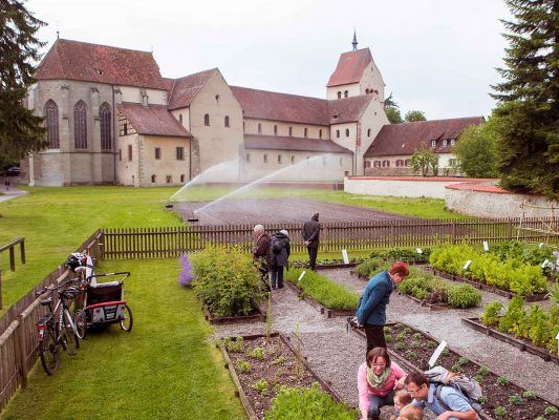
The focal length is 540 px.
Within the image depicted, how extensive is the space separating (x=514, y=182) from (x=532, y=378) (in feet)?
78.7

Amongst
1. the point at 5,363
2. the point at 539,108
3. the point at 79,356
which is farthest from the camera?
the point at 539,108

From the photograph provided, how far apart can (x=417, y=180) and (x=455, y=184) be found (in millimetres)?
10970

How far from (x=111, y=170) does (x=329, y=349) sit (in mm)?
58826

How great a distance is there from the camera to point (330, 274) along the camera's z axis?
16.8m

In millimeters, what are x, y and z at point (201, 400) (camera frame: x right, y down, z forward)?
(-1079, 2676, 7705)

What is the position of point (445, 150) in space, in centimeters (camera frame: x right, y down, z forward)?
(2084, -745, 6631)

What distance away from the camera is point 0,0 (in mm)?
28222

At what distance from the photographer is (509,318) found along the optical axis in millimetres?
9794

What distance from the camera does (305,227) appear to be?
52.5 ft

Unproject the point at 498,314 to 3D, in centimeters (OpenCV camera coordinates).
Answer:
(462, 220, 1101)

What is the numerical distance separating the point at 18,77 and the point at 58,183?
34786 millimetres

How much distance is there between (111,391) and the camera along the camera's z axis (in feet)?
26.7

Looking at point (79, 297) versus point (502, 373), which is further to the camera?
point (79, 297)

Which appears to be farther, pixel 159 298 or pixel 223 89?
pixel 223 89

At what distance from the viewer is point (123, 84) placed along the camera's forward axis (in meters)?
63.3

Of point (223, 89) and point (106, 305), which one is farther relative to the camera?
point (223, 89)

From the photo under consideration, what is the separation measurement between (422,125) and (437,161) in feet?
45.1

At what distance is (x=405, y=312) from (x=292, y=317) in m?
2.57

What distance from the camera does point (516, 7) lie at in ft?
97.8

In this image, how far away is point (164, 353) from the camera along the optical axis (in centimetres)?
971

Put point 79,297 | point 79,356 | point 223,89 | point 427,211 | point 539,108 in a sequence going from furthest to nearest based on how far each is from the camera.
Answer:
point 223,89, point 427,211, point 539,108, point 79,297, point 79,356

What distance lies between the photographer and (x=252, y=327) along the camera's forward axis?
11.2m
